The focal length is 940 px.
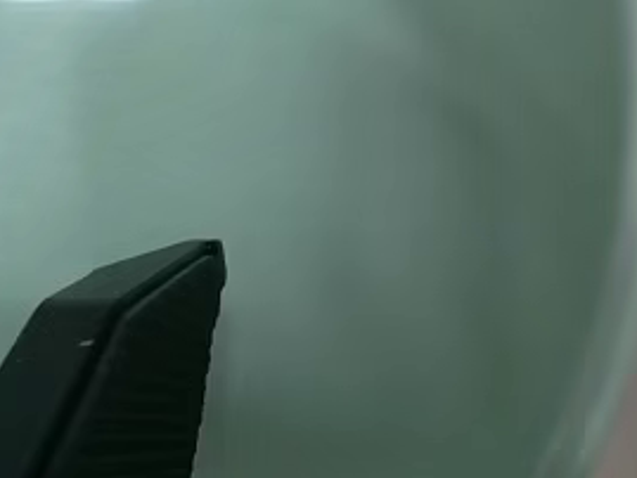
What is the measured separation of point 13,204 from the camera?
152 mm

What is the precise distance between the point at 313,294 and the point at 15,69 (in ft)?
0.224

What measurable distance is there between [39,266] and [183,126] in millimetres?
30

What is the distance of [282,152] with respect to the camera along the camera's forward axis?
13.5 cm

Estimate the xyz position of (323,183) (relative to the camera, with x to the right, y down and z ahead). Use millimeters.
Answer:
(1, -8, 130)

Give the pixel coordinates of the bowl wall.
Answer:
[612, 209]

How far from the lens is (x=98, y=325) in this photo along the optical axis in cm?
7.7

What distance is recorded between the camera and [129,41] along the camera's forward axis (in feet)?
0.496

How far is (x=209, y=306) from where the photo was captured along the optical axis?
99 millimetres

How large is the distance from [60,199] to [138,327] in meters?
0.076

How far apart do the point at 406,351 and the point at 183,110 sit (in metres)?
0.056

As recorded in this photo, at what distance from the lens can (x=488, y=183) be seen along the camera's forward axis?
0.379 ft

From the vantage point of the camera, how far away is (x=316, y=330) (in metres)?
0.120

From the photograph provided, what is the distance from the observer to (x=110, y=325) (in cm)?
7.7

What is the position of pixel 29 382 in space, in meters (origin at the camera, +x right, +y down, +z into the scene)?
(-0.021, 0.010, 0.072)
